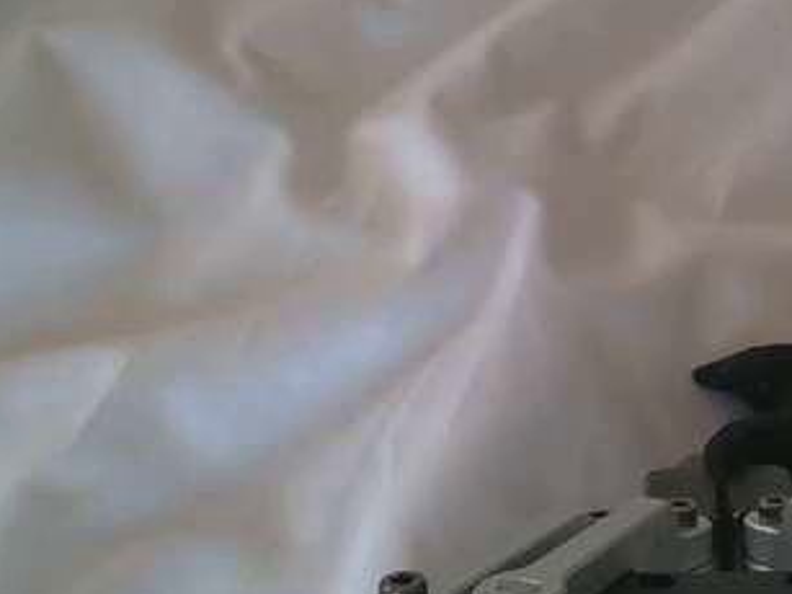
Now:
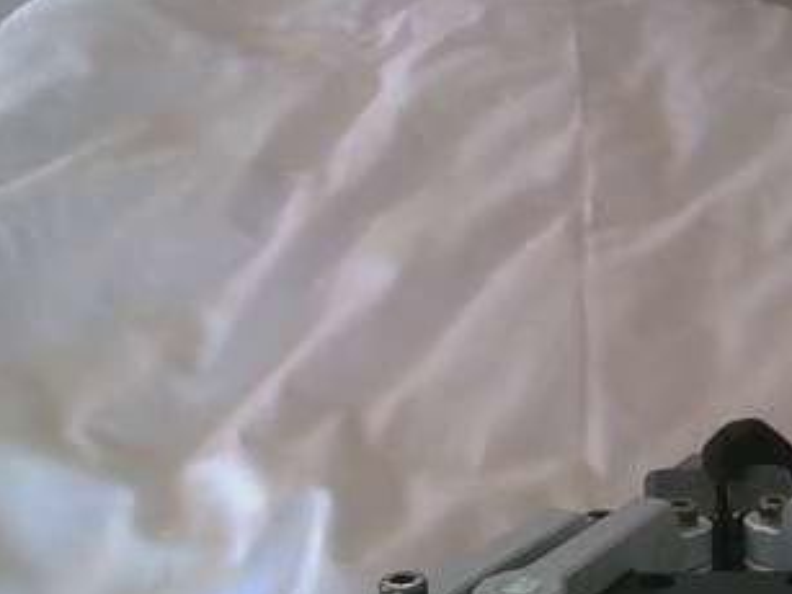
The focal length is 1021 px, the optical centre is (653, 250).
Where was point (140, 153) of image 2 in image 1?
out of view
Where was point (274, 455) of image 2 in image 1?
[474, 136]
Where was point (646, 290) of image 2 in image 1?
out of view
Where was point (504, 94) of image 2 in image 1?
out of view
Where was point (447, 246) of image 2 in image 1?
out of view
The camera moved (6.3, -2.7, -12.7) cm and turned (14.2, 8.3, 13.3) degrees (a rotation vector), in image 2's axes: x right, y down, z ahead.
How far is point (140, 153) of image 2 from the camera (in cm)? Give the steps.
In image 1: out of view, so can't triangulate
Estimated depth ≈ 65.5 cm
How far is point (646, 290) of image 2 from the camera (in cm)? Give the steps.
In image 1: out of view, so can't triangulate
Estimated depth ≈ 67.8 cm
